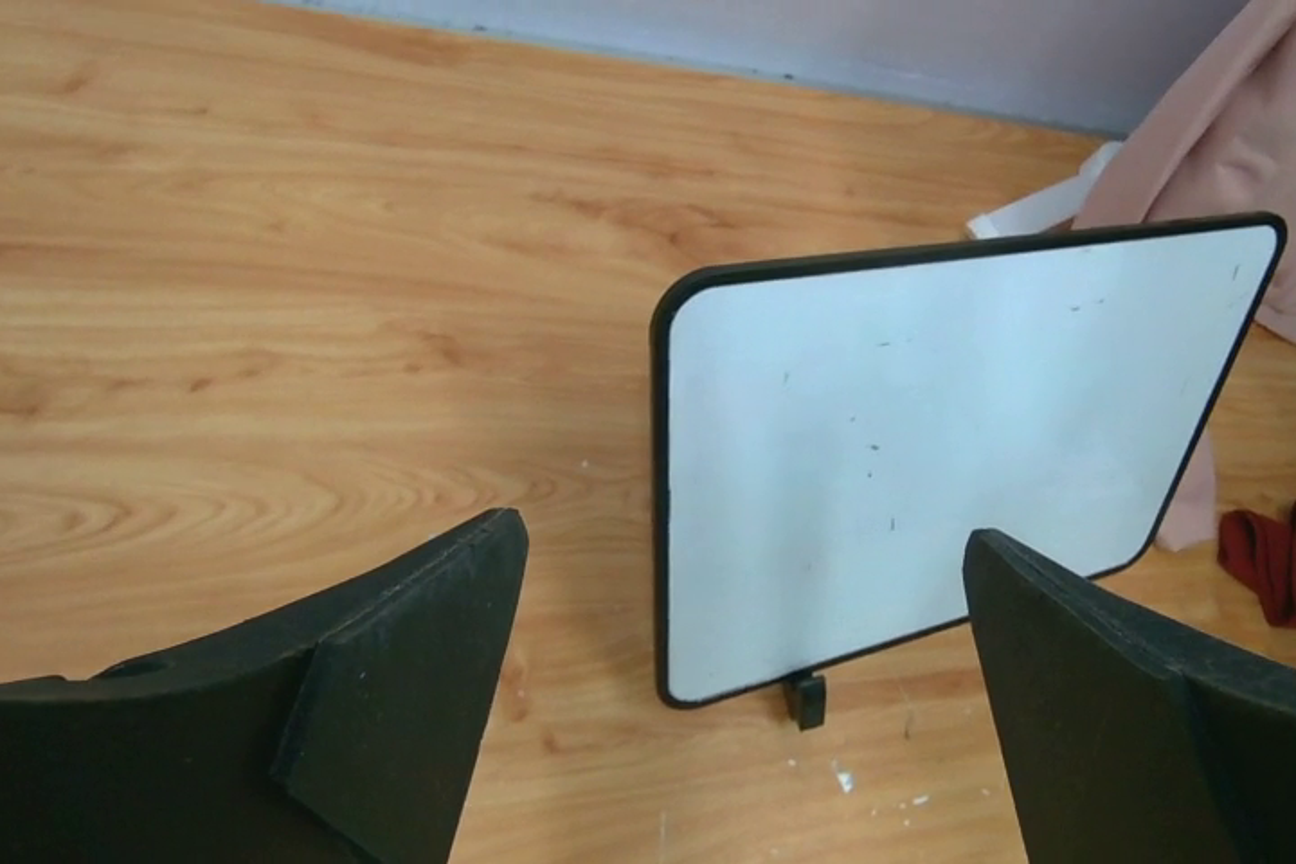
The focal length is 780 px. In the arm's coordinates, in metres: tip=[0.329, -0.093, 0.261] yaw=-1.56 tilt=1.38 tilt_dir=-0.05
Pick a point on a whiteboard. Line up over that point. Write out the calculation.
Whiteboard: at (924, 395)
Where the gripper would land: (597, 723)
Gap right in the image ≈ 0.100 m
Gap up in the image ≈ 0.108 m
Image right, in the arm's axes = (cos(yaw), sin(yaw)) = (cos(-1.56), sin(-1.56)) = (0.011, -1.000)
Image up, in the arm's axes = (-sin(yaw), cos(yaw)) = (1.000, 0.011)
Move = gap right * image right + gap up * image up = 0.100 * (0.011, -1.000) + 0.108 * (1.000, 0.011) = (0.109, -0.099) m
Goal = tip + move = (0.329, -0.093) + (0.109, -0.099) = (0.438, -0.192) m
Length of the move = sqrt(0.109^2 + (-0.099)^2) = 0.147 m
Already lined up (within 0.02 m)? 0.147 >= 0.02, so no
